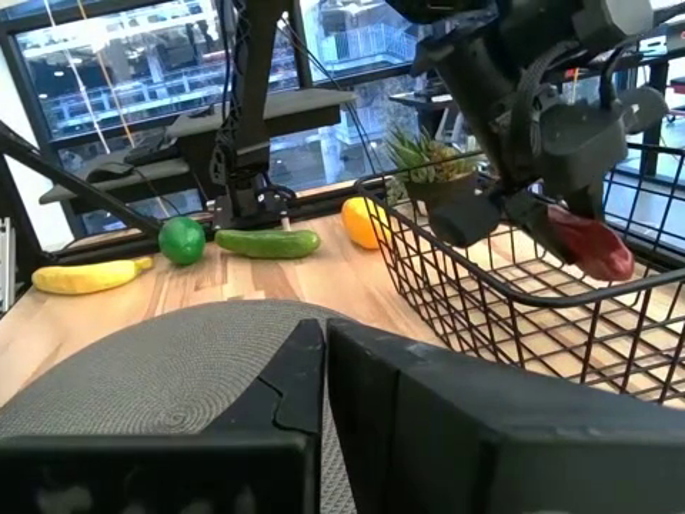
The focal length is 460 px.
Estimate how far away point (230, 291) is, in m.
0.56
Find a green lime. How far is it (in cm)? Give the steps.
Location: (180, 237)
Edge pixels: (181, 217), (181, 264)
Span in pixels = 264 − 217 = 47 px
Physical span ≈ 6.8 cm
Depth = focal length × physical span / span in pixels = 460 × 6.8 / 47 = 66.6 cm
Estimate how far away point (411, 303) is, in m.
0.46
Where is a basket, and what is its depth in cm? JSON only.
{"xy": [574, 340], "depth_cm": 35.9}
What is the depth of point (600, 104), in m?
0.35
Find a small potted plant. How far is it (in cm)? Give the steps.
Location: (431, 183)
Edge pixels: (398, 169), (475, 173)
Span in pixels = √((475 − 398)² + (173 − 169)²) = 77 px
Physical span ≈ 10.4 cm
Depth = focal length × physical span / span in pixels = 460 × 10.4 / 77 = 62.1 cm
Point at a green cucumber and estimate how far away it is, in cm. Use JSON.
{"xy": [260, 243], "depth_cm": 63.2}
